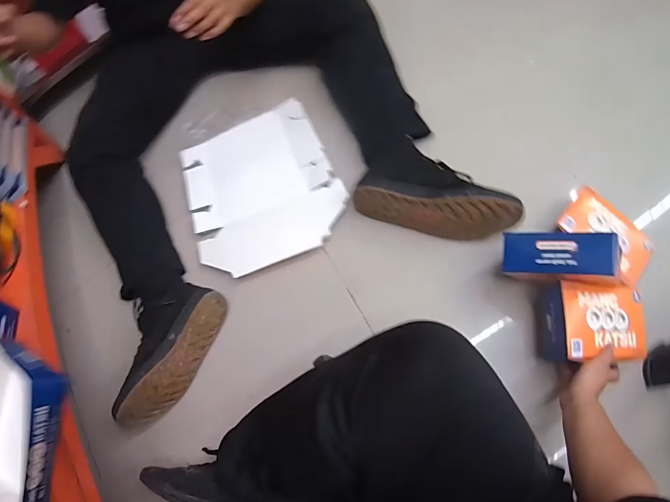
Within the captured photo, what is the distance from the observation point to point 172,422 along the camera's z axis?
2.111ft

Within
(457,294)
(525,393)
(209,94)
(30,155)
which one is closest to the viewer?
(525,393)

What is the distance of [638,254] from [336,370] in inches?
21.76

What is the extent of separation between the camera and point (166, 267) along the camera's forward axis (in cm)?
74.7

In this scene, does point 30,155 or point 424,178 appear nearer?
point 424,178

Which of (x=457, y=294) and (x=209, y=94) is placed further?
(x=209, y=94)

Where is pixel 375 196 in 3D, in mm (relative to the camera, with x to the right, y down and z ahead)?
(66, -89, 680)

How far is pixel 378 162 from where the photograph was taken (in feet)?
2.444

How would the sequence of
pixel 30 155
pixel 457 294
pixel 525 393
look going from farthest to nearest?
pixel 30 155 > pixel 457 294 > pixel 525 393

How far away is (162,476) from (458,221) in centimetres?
62.3

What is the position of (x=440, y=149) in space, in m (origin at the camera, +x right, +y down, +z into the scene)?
(0.428, -0.418, 1.656)

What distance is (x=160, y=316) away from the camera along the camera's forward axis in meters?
0.633

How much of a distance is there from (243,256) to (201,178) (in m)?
0.223

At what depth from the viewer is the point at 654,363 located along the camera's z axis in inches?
21.37

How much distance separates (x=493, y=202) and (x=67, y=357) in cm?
88.2

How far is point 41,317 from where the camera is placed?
58.2 centimetres

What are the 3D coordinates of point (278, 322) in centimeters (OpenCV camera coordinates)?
(-9.4, 11.8, 68.8)

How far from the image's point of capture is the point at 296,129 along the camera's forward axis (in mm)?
853

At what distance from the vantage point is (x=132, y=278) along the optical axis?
28.11 inches

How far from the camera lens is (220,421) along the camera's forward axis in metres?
0.632

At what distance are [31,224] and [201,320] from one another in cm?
42.1

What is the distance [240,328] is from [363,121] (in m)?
0.443
